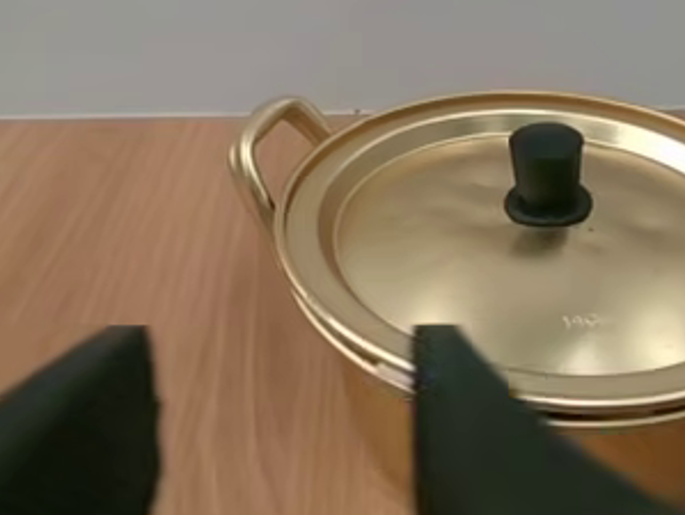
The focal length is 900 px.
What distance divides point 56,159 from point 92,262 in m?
0.101

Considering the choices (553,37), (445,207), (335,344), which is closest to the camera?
(335,344)

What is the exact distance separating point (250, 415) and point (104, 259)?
119 mm

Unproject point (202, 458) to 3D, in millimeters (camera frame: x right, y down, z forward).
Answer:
(-45, 65, 304)

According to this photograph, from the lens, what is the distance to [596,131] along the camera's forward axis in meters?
0.329

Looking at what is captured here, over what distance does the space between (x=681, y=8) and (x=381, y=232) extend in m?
0.272

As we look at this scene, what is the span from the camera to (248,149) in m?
0.304

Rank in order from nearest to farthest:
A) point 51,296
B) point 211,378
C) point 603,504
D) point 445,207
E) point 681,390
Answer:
point 603,504 < point 681,390 < point 445,207 < point 211,378 < point 51,296

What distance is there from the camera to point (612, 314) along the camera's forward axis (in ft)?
0.793

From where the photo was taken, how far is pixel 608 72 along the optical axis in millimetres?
478

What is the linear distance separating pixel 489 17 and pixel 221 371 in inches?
9.61

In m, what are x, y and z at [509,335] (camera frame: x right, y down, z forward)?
(0.044, 0.020, 0.238)

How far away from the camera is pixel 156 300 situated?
373mm

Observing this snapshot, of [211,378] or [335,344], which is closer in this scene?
[335,344]

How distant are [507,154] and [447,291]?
85mm

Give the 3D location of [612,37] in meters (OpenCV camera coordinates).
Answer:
(0.146, -0.119, 0.467)

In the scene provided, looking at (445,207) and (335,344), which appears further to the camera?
(445,207)

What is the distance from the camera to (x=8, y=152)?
1.573 feet

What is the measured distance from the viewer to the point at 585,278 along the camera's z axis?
0.252 m

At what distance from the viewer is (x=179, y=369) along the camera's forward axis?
339mm

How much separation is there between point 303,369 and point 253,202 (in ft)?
0.236

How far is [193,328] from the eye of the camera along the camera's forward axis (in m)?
0.358

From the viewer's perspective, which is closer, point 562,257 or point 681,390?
point 681,390
